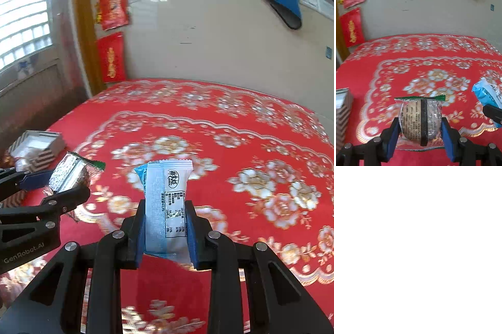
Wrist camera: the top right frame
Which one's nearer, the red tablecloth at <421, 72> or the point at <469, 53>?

the red tablecloth at <421, 72>

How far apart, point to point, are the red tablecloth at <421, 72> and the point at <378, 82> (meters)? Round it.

0.12 meters

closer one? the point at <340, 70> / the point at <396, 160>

the point at <396, 160>

